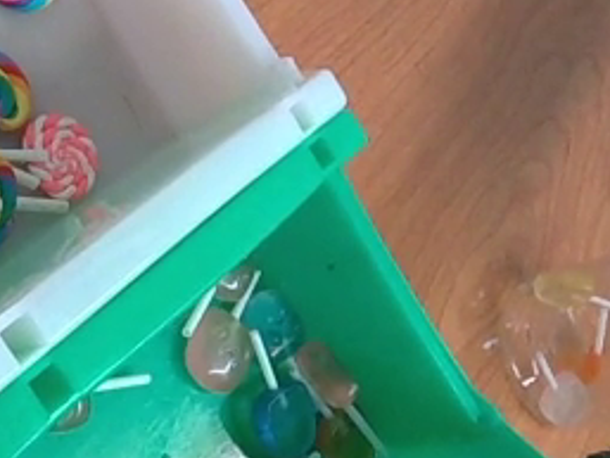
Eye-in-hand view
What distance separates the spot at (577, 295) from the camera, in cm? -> Roughly 37 cm from the viewpoint.
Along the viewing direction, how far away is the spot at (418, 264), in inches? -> About 14 in from the camera.
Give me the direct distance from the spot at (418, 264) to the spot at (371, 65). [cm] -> About 8 cm.
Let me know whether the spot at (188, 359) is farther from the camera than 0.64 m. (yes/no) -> no
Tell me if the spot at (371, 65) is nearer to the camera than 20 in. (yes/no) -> yes
